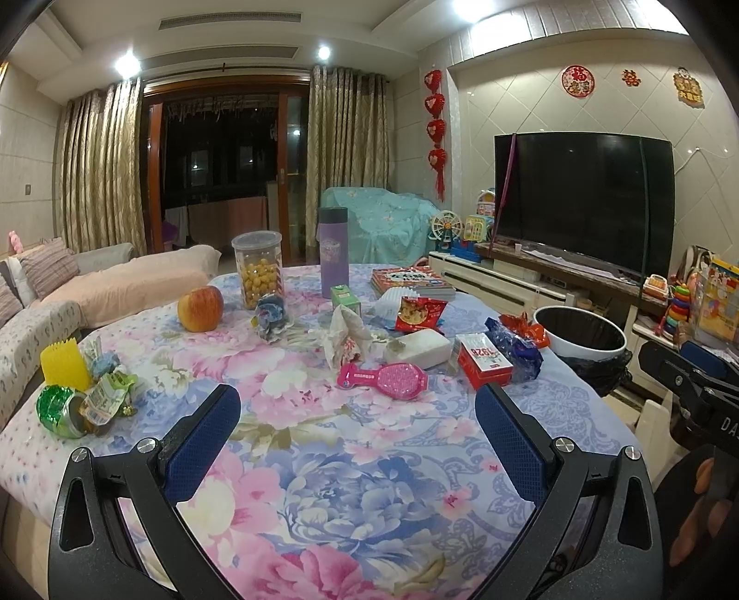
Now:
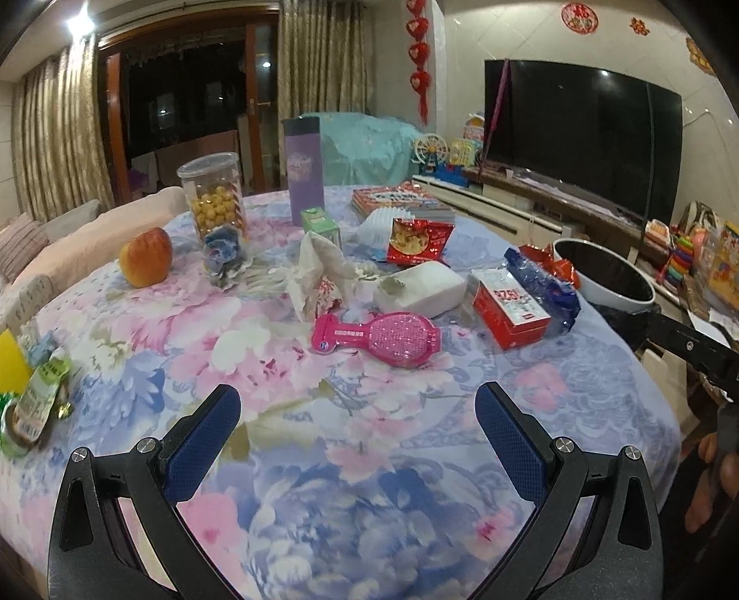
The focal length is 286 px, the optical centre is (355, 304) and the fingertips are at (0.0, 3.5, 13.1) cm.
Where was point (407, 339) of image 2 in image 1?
[404, 380]
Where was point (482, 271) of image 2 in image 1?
[464, 335]
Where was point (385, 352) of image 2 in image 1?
[388, 389]
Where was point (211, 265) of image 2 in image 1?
[261, 322]
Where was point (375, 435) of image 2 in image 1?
[378, 438]
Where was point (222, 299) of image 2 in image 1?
[269, 348]
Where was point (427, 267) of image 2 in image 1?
[423, 333]
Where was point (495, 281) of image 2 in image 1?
[474, 343]
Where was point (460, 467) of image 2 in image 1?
[434, 458]
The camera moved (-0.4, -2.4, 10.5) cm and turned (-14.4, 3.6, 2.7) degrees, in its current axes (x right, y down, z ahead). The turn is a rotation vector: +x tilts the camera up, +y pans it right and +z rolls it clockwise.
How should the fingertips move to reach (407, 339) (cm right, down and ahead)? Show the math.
Same point in image 1: (404, 380)
Lens distortion: too large to triangulate
Estimated depth ≈ 21.8 cm
Right of the camera = (x − centre x) × depth ÷ focal length = (407 − 355) × 21.8 ÷ 286 = 4.0 cm
Down from the camera = (y − centre y) × depth ÷ focal length = (339 − 304) × 21.8 ÷ 286 = 2.7 cm
Offset = (right, down, depth) − fingertips = (4.0, 2.7, 21.8) − (0.0, 3.5, 13.1) = (4.0, -0.8, 8.7) cm
Between the fingers? no
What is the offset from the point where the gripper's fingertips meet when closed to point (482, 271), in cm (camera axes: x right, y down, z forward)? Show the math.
Same point in image 1: (464, 335)
Lens distortion: small
Corrected for the turn = (464, 335) rotated by (14.4, -3.6, -2.7) degrees = (444, 258)
Shift in x = 444 − 482 = -38 px
Pixels from centre = 444 − 355 = 89 px
Depth = (focal length × move right − pixels from centre × move ahead) ÷ shift = (286 × (-0.4) − 89 × 10.5) ÷ (-38) = (-114.4 − 934.5) ÷ (-38) = -1048.9 ÷ (-38) = 27.6 cm
Right of the camera ≈ 13.2 cm
Down from the camera ≈ -3.4 cm
Offset = (right, down, depth) − fingertips = (13.2, -3.4, 27.6) − (0.0, 3.5, 13.1) = (13.2, -6.9, 14.5) cm
Between the fingers? no
